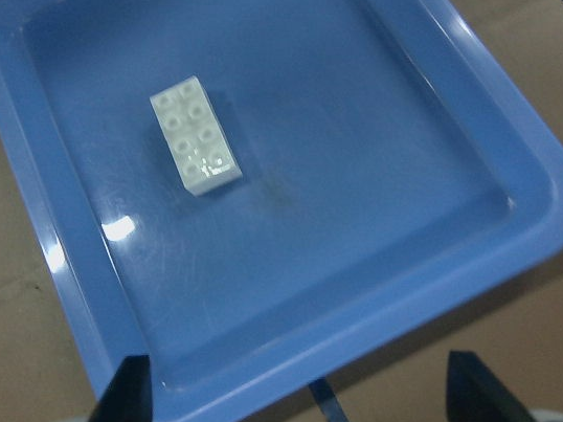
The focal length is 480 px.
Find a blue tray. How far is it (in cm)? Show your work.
Position in the image: (406, 183)
Opposite edges: (37, 233), (457, 15)
Span in pixels = sqrt((457 - 37)^2 + (233 - 15)^2) = 473 px
Physical span: about 26.2 cm
Distance = focal length * physical span / span in pixels = 480 * 26.2 / 473 = 26.6 cm
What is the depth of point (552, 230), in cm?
22.5
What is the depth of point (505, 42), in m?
0.286
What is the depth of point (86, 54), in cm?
33.8
